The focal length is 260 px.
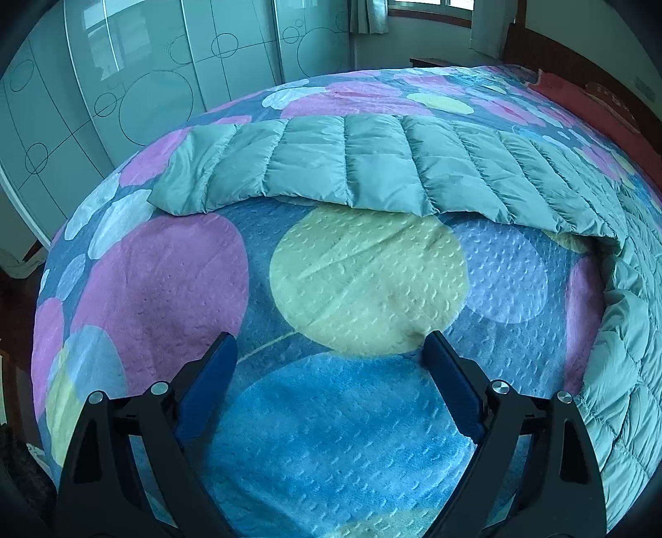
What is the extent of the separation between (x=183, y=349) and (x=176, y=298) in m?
0.03

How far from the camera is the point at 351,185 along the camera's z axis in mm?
146

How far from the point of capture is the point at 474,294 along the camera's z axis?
11.9 cm

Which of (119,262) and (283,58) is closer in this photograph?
(119,262)

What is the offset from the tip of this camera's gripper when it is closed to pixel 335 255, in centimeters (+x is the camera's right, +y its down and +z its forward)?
(0.2, -4.1, 0.5)

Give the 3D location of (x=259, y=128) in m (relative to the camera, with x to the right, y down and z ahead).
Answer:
(-0.066, -0.127, 0.201)

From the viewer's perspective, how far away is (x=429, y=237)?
0.14 metres

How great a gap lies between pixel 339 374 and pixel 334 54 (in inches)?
94.38

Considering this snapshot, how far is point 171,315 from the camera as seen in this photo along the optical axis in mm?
116

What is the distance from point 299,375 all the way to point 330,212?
96 mm

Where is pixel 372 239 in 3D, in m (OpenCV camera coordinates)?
(0.023, -0.016, 0.140)

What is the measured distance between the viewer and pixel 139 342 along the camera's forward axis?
0.11 metres

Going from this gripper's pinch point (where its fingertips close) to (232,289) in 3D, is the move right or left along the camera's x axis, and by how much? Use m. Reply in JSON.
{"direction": "left", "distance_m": 0.051}

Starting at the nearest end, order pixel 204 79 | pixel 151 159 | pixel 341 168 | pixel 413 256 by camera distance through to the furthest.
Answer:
1. pixel 413 256
2. pixel 341 168
3. pixel 151 159
4. pixel 204 79

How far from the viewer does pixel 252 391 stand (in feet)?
0.32

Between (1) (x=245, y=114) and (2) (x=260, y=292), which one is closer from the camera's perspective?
(2) (x=260, y=292)

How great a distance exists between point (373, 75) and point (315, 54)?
5.783 ft

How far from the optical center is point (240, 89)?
4.551 ft

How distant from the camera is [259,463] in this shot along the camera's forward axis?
7.9 centimetres

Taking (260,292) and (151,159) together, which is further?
(151,159)

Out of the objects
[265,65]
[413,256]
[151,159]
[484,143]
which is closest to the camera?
[413,256]

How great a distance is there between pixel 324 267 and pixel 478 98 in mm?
484

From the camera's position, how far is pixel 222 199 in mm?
151

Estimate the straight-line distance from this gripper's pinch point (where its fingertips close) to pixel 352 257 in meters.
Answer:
0.04

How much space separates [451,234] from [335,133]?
123mm

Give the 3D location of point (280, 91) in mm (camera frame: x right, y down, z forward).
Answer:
(-75, -261, 307)

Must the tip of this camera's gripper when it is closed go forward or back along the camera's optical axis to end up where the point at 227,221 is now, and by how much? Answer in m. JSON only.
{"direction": "forward", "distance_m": 0.023}
